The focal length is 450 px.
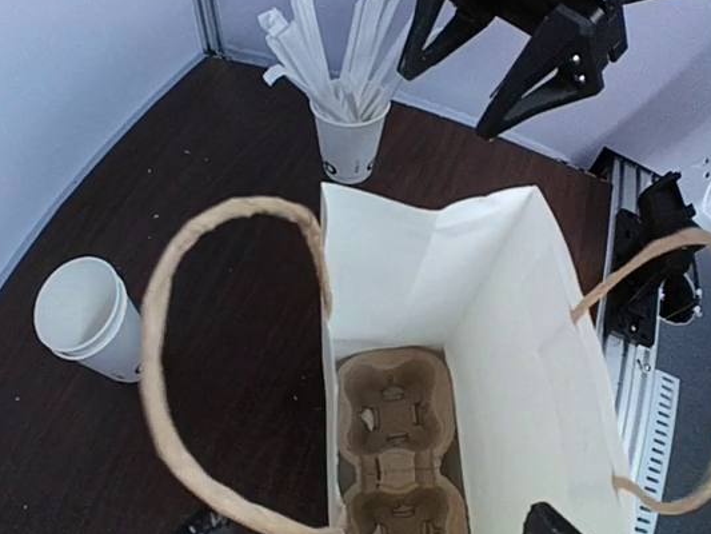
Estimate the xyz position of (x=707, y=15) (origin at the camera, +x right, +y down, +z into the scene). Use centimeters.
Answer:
(41.7, -31.4, 36.8)

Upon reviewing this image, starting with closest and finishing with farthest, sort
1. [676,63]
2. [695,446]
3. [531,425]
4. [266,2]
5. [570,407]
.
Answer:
[570,407], [531,425], [695,446], [676,63], [266,2]

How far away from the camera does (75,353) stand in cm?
30.9

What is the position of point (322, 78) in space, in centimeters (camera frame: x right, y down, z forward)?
(-3.4, -18.8, 42.0)

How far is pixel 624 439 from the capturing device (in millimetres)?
390

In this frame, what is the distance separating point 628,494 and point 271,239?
1.454ft

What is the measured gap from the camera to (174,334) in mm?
448

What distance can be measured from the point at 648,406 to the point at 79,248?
710 millimetres

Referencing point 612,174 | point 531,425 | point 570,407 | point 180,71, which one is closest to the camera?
point 570,407

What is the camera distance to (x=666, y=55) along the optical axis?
1.437 ft

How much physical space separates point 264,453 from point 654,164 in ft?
2.187

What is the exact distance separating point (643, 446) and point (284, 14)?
2.578ft

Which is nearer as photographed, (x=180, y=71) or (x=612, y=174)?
(x=612, y=174)

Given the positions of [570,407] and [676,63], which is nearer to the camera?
[570,407]

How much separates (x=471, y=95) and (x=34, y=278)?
67.0cm

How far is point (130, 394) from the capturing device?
0.411m

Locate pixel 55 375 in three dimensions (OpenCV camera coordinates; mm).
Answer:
(-338, 115, 416)

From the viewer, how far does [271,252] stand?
19.78 inches

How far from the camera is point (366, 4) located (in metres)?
0.441

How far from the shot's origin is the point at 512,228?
228 mm

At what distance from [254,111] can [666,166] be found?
0.633 m

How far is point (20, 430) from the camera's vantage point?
38.0 centimetres

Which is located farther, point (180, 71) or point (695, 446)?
point (180, 71)
